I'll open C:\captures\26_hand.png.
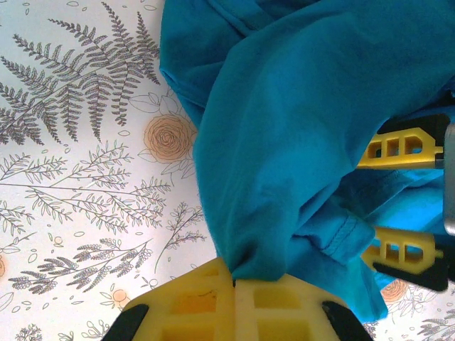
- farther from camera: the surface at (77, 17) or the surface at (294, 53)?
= surface at (77, 17)
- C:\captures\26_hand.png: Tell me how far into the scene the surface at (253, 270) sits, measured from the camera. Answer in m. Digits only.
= 0.081
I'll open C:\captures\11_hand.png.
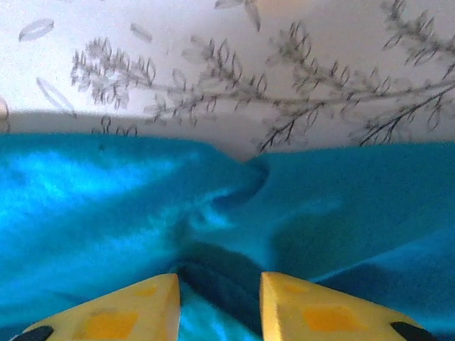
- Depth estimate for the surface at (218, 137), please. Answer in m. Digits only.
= 0.094
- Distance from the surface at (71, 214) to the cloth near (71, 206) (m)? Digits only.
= 0.003
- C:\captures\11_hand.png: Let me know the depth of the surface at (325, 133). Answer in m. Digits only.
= 0.091
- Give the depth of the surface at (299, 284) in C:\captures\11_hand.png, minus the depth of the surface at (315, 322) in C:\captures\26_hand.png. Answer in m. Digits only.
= 0.025
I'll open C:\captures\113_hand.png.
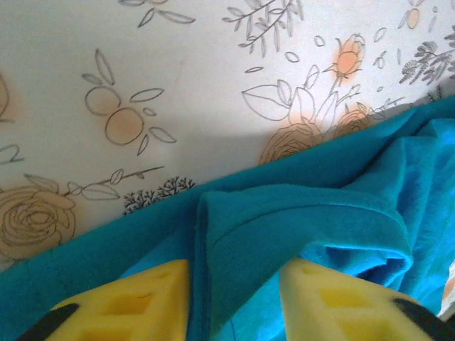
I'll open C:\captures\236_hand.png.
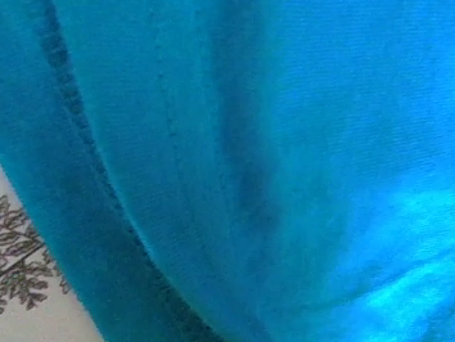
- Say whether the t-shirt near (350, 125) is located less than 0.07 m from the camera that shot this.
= No
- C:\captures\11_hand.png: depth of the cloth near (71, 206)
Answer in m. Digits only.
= 0.100
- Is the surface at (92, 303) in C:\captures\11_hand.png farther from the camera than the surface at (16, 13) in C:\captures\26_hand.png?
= No
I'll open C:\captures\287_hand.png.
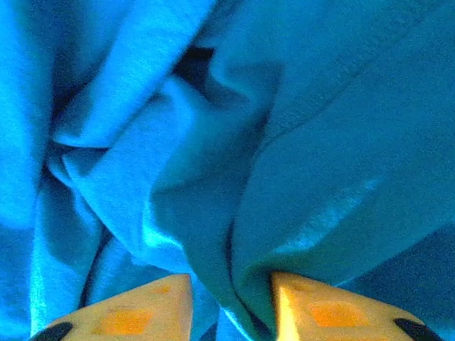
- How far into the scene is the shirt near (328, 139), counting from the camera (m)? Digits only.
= 0.082
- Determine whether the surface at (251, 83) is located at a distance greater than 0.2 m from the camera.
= No
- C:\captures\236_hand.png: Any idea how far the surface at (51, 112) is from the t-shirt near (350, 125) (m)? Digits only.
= 0.051
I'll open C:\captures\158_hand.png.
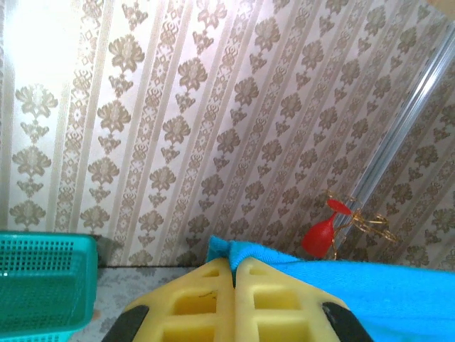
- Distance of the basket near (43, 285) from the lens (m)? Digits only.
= 0.651
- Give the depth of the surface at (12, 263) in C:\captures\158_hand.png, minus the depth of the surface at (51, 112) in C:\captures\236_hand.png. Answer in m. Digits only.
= 0.561
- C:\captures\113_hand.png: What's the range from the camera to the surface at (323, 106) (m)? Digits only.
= 0.131
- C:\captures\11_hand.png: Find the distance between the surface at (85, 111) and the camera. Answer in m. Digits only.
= 0.093
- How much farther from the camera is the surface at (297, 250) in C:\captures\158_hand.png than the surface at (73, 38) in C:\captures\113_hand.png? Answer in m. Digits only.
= 0.981
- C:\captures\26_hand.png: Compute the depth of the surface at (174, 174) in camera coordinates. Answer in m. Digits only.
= 0.235
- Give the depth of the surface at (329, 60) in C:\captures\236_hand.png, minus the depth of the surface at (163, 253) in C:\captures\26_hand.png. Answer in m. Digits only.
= -0.146
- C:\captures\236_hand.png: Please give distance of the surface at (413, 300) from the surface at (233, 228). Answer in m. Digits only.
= 0.046
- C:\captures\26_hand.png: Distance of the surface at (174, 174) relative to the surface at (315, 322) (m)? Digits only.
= 0.192
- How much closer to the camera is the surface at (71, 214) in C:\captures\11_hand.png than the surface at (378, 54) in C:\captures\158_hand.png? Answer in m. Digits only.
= 0.659
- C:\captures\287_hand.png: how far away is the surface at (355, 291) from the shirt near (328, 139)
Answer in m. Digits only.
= 0.046
